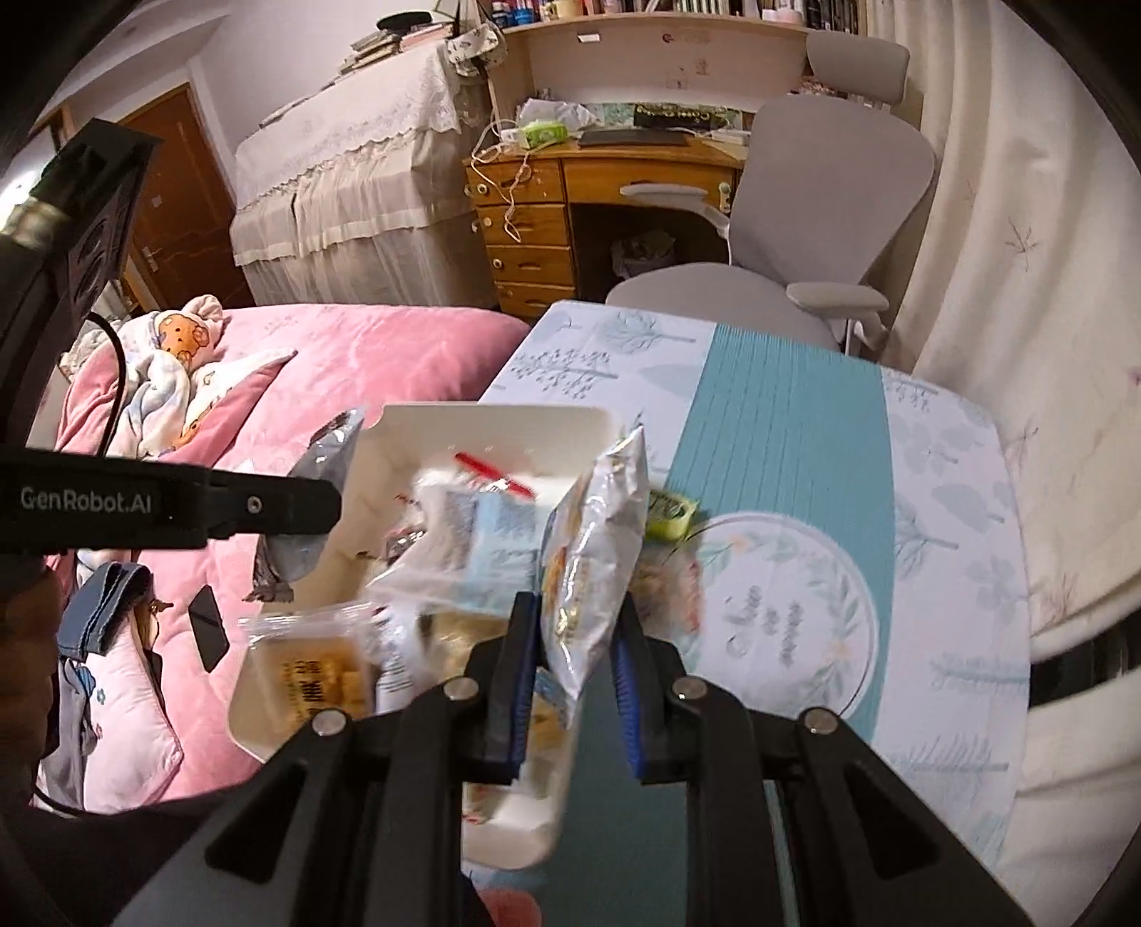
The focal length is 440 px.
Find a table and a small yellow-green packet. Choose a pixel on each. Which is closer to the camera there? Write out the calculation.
Table: pixel (799, 428), depth ≈ 41.2 cm
Small yellow-green packet: pixel (669, 514), depth ≈ 35.1 cm
Compare the depths: 35.1 < 41.2
Closer: small yellow-green packet
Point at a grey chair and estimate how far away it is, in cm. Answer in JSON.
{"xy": [819, 214], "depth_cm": 64.8}
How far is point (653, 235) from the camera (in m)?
1.51
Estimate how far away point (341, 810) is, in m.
0.05
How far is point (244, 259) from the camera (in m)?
1.61
